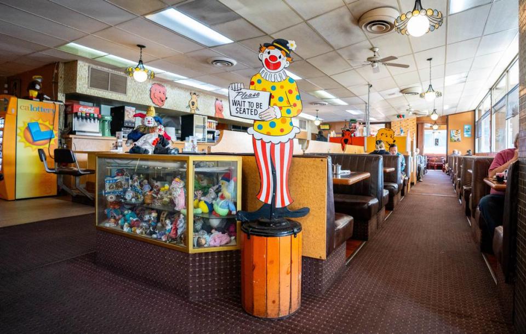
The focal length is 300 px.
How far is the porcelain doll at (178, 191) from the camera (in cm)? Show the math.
Opposite edges: (176, 177), (180, 211)
Actual span: about 24.2 cm
Span in pixels = sqrt((180 - 176)^2 + (211 - 177)^2) = 34 px
Distance = focal length * actual span / span in pixels = 300 * 24.2 / 34 = 213.5 cm
